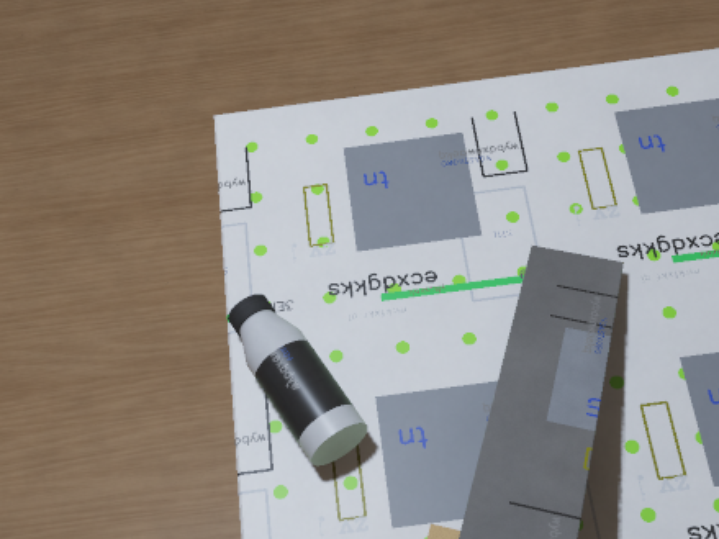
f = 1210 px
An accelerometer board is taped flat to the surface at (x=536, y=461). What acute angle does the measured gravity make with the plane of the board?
around 73°
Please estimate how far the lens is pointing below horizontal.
around 60°
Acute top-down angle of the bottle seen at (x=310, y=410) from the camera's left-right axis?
around 57°
